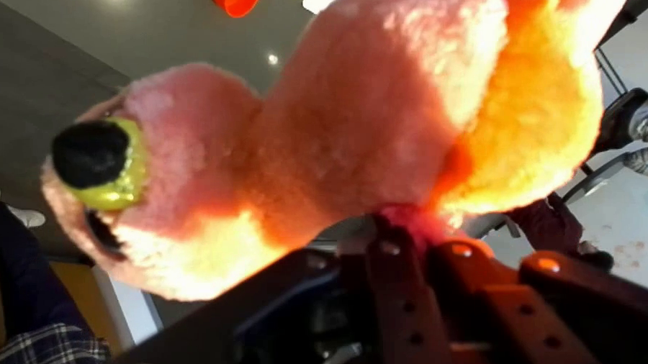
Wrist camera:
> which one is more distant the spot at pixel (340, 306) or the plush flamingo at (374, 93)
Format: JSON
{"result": "plush flamingo at (374, 93)"}
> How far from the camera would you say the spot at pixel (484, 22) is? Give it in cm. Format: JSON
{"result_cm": 13.7}
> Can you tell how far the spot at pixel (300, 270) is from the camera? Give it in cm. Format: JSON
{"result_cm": 11.6}
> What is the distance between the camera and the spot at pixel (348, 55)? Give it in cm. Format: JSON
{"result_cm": 14.2}
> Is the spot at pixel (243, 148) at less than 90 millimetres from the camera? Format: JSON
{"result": false}
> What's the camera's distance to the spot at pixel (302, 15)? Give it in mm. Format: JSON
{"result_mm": 999}
